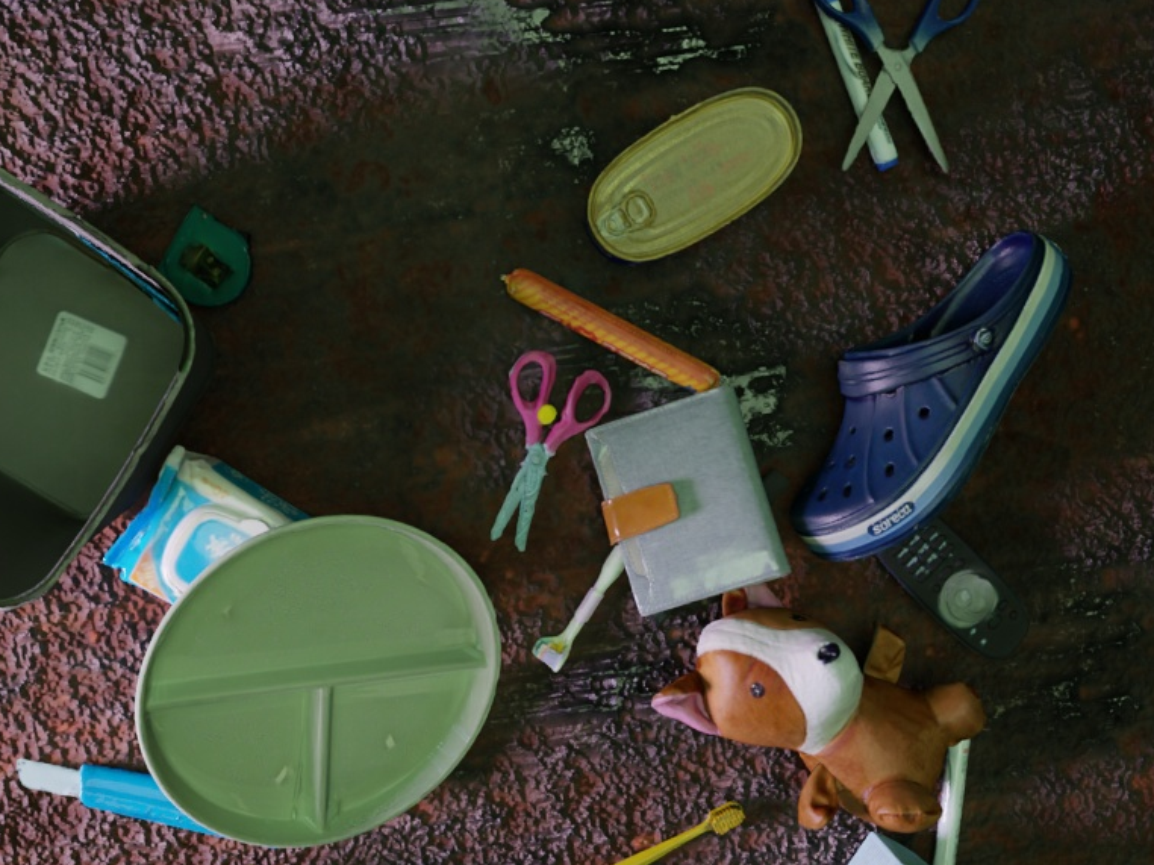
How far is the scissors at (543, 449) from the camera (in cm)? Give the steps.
Opposite edges: (588, 369), (522, 552)
Actual size parallel to the image plane ≈ 12.9 cm
Size in the image = √((588 − 522)² + (552 − 369)²) = 195 px
Focal length ≈ 1390 px
Depth = focal length × actual size ÷ size in the image = 1390 × 12.9 ÷ 195 = 92.0 cm
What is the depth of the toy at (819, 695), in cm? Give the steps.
Opposite edges: (657, 692), (933, 827)
Actual size parallel to the image plane ≈ 20.0 cm
Size in the image = √((933 − 657)² + (827 − 692)²) = 307 px
Depth = focal length × actual size ÷ size in the image = 1390 × 20.0 ÷ 307 = 90.6 cm
